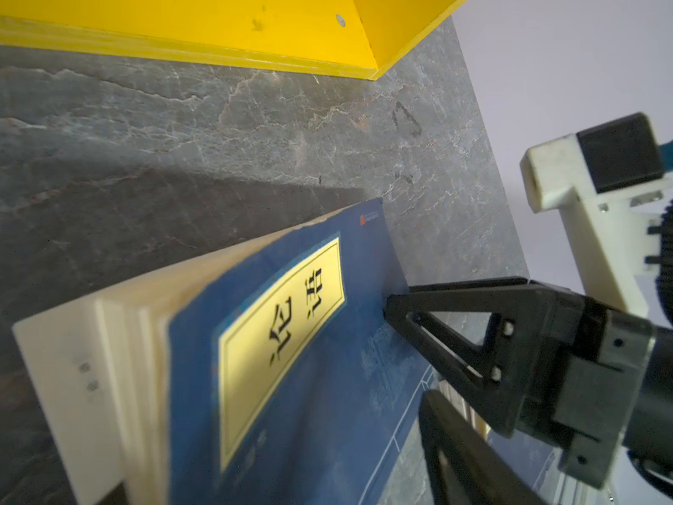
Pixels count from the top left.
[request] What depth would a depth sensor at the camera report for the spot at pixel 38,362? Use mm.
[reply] 84
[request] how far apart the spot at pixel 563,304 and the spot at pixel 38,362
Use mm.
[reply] 198
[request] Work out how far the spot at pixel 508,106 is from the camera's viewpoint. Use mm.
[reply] 456
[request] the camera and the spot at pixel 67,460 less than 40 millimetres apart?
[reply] no
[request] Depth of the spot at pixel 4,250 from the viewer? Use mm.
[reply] 84
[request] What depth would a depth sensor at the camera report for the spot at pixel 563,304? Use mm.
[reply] 129
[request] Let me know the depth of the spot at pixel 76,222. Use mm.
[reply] 98
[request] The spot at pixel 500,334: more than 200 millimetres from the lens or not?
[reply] no
